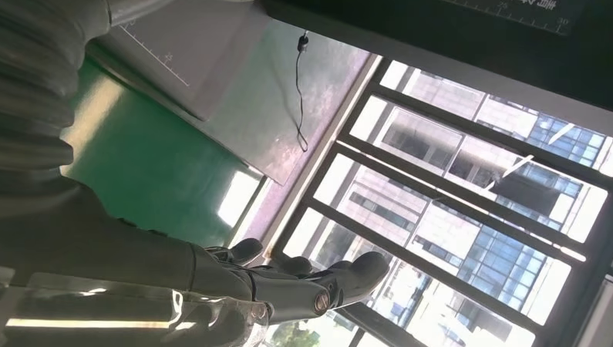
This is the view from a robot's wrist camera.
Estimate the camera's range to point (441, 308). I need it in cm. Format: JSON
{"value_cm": 279.0}
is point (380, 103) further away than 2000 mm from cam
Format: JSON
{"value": true}
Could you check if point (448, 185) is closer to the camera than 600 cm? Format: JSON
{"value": true}
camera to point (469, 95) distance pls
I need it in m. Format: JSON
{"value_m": 3.347}
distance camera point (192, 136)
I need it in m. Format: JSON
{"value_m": 0.462}
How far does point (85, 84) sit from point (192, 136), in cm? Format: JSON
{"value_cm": 17.4}
